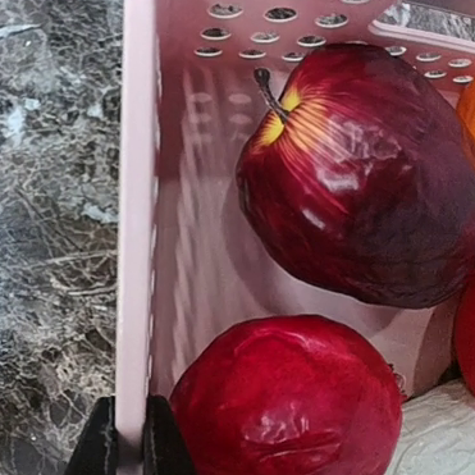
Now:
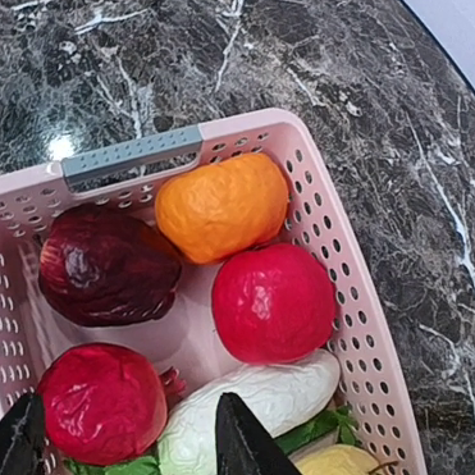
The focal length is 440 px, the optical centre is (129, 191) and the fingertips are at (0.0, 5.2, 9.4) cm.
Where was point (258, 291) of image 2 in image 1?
out of view
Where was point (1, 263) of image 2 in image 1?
[159, 94]
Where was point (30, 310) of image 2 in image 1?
[177, 198]
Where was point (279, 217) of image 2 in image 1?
out of view
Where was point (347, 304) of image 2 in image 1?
out of view
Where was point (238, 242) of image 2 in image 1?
out of view
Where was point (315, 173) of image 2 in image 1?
out of view
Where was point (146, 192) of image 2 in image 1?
[450, 66]
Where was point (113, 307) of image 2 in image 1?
[395, 283]
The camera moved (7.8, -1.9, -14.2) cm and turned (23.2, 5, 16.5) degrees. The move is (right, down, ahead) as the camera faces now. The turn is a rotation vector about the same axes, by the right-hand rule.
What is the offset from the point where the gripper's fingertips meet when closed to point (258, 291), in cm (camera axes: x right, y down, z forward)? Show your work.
Match in image 1: out of view, so can't triangulate
Depth ≈ 22.5 cm
Right of the camera ≈ 6.9 cm
Down from the camera ≈ 5.4 cm
Offset = (right, down, depth) - fingertips = (6.9, 5.4, 22.5) - (0.0, 5.2, 9.4) = (6.9, 0.2, 13.1) cm
Would closing now pinch that exact spot? no
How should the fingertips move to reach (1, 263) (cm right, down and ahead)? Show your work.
Match in image 1: (159, 94)
Lens distortion: small
Corrected for the turn = (159, 94) rotated by (-23.2, -5, -16.5) degrees = (118, 273)
Parallax in x = 118 - 1 = 117 px
Pixels from centre = 118 - 129 = -11 px
Depth = (focal length · move right - pixels from centre · move ahead) / parallax = (440 · 7.8 - (-11) · (-14.2)) / 117 = (3432 - 156.2) / 117 = 3275.8 / 117 = 28.0 cm
Right of the camera ≈ -8.4 cm
Down from the camera ≈ 4.7 cm
Offset = (right, down, depth) - fingertips = (-8.4, 4.7, 28.0) - (0.0, 5.2, 9.4) = (-8.4, -0.5, 18.6) cm
Would closing now pinch that exact spot? no
